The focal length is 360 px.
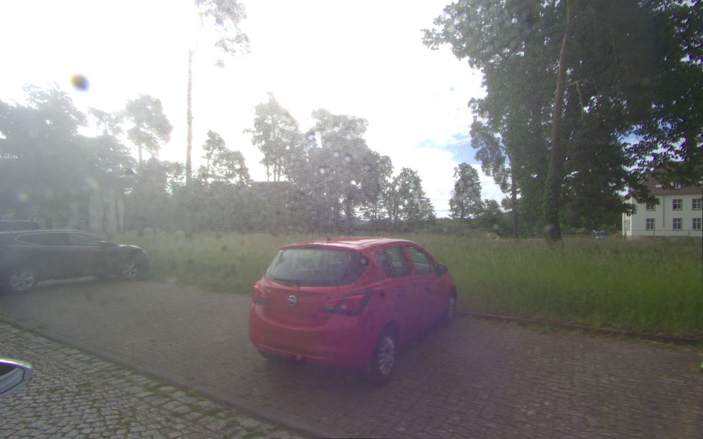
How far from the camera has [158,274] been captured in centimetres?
1154

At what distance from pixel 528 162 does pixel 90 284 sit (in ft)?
86.6

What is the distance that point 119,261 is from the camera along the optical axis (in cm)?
1111

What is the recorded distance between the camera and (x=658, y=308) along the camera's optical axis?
5.52 metres

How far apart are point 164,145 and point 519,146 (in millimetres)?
42959

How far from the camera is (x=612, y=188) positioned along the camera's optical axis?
59.7ft

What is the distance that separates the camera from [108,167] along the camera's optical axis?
7109 cm

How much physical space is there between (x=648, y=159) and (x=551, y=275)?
23.4m

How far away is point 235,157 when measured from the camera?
73.4 meters

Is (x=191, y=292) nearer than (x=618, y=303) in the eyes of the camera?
No

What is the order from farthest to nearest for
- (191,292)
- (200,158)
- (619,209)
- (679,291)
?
(200,158)
(619,209)
(191,292)
(679,291)

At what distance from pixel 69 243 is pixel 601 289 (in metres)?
12.9

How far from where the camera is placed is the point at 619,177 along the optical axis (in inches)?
855

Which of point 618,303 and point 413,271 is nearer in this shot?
point 413,271

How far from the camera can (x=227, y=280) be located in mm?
10239

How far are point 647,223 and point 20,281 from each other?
9595 centimetres

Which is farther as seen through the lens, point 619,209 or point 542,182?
point 542,182

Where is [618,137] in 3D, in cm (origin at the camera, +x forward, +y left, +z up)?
(1876, -1393, 448)

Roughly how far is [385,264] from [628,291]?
178 inches

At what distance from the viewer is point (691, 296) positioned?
550cm

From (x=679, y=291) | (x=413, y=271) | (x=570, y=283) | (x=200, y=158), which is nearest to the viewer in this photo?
(x=413, y=271)

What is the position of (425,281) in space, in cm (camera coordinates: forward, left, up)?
(475, -97, -70)

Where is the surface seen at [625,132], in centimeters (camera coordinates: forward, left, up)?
(1698, -1290, 425)
